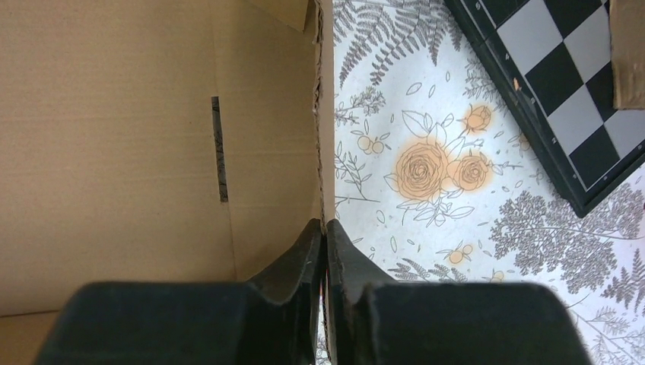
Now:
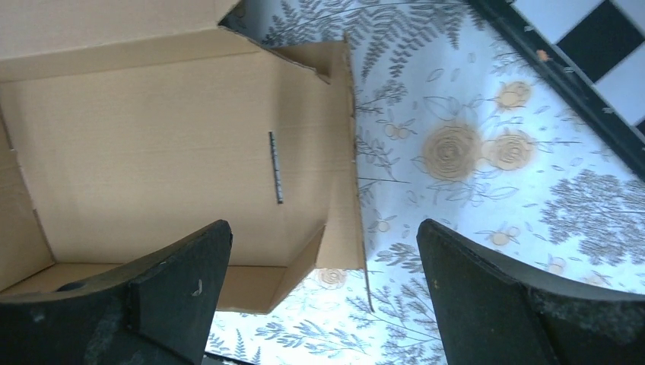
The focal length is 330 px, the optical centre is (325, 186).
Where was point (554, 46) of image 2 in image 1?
[523, 76]
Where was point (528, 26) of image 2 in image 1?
[507, 54]
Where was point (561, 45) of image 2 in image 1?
[528, 77]
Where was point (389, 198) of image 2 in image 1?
[356, 219]
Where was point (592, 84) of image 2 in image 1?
[546, 116]
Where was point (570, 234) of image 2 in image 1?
[509, 249]
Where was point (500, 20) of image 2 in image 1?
[486, 44]
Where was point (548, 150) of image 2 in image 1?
[500, 172]
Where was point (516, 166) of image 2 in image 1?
[475, 187]
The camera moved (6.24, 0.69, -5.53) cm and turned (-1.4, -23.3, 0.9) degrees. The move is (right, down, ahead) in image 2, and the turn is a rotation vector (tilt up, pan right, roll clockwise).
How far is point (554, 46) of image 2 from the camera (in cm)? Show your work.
In image 1: (523, 76)
Lens distortion: small
Corrected for the turn = (523, 76) rotated by (1.4, 23.3, -0.9) degrees = (785, 7)
Shift in x = 785 - 554 = 231 px
Pixels from centre = 785 - 325 = 460 px
Depth = (focal length · move right - pixels from centre · move ahead) / shift = (330 · 6.24 - 460 · (-5.53)) / 231 = (2059.2 - (-2543.8)) / 231 = 4603 / 231 = 19.9 cm
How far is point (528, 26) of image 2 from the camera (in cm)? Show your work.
In image 1: (507, 54)
Lens distortion: small
Corrected for the turn = (507, 54) rotated by (1.4, 23.3, -0.9) degrees = (751, -20)
Shift in x = 751 - 528 = 223 px
Pixels from centre = 751 - 325 = 426 px
Depth = (focal length · move right - pixels from centre · move ahead) / shift = (330 · 6.24 - 426 · (-5.53)) / 223 = (2059.2 - (-2355.78)) / 223 = 4414.98 / 223 = 19.8 cm
